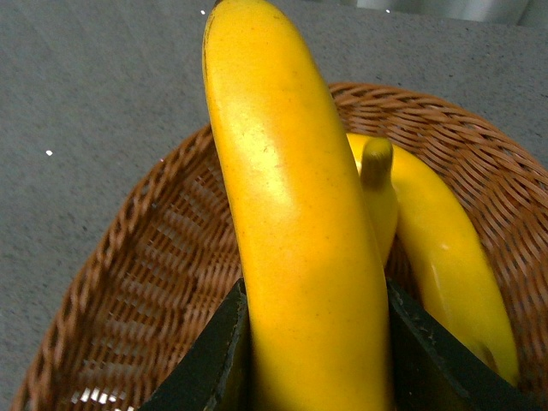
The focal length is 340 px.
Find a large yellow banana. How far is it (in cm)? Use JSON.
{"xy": [312, 265], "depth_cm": 7.4}
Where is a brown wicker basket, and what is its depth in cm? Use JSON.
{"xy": [141, 299], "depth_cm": 20.5}
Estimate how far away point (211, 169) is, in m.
0.235
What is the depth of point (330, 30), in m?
0.372
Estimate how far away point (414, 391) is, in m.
0.074
